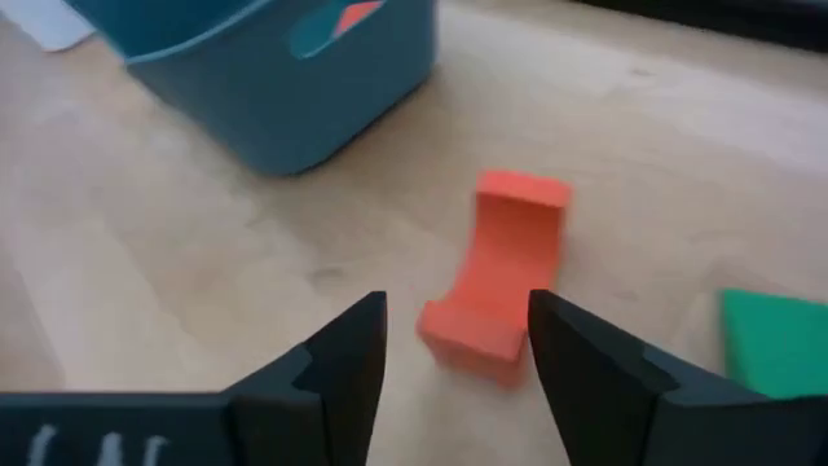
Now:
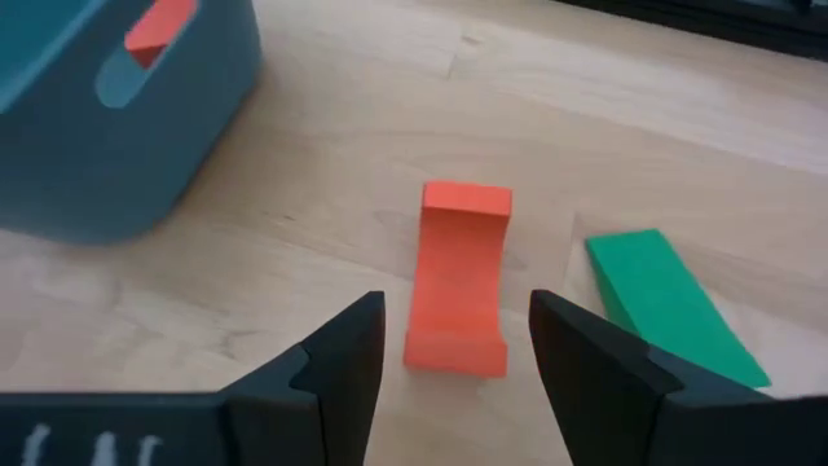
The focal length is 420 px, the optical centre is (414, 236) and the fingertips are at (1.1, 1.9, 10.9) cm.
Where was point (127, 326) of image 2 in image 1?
[258, 244]
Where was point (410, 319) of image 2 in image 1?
[451, 292]
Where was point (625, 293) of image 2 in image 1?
[755, 356]
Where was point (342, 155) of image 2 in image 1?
[474, 151]
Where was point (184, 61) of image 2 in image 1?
[369, 37]
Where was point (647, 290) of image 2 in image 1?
[789, 361]
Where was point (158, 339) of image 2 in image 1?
[274, 259]
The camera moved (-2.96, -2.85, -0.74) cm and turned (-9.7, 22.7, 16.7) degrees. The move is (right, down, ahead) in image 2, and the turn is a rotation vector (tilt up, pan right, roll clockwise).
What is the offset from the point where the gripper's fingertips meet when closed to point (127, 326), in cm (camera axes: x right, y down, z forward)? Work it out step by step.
In image 1: (258, 244)
Lens distortion: small
With the camera's turn undone = (258, 244) rotated by (9.7, -22.7, -16.7) degrees = (24, 251)
Shift in x = 24 - 127 = -103 px
Pixels from centre = 24 - 414 = -390 px
Depth = (focal length * move right - pixels from centre * move ahead) / shift = (420 * (-2.96) - (-390) * (-0.74)) / (-103) = (-1243.2 - 288.6) / (-103) = -1531.8 / (-103) = 14.9 cm
Right of the camera = (x - centre x) * depth / focal length = (127 - 414) * 14.9 / 420 = -10.2 cm
Down from the camera = (y - centre y) * depth / focal length = (326 - 236) * 14.9 / 420 = 3.2 cm
From the fingertips = (right, down, depth) - fingertips = (-10.2, 3.2, 14.9) - (1.1, 1.9, 10.9) = (-11.3, 1.3, 4.0) cm
Between the fingers? no
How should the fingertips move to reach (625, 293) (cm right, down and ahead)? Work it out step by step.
In image 1: (755, 356)
Lens distortion: small
With the camera's turn undone = (755, 356) rotated by (9.7, -22.7, -16.7) degrees = (542, 207)
Shift in y = 207 - 293 = -86 px
Pixels from centre = 207 - 236 = -29 px
Depth = (focal length * move down - pixels from centre * move ahead) / shift = (420 * (-2.85) - (-29) * (-0.74)) / (-86) = (-1197 - 21.46) / (-86) = -1218.46 / (-86) = 14.2 cm
Right of the camera = (x - centre x) * depth / focal length = (625 - 414) * 14.2 / 420 = 7.1 cm
Down from the camera = (y - centre y) * depth / focal length = (293 - 236) * 14.2 / 420 = 1.9 cm
From the fingertips = (right, down, depth) - fingertips = (7.1, 1.9, 14.2) - (1.1, 1.9, 10.9) = (6.0, 0.0, 3.3) cm
Between the fingers? no
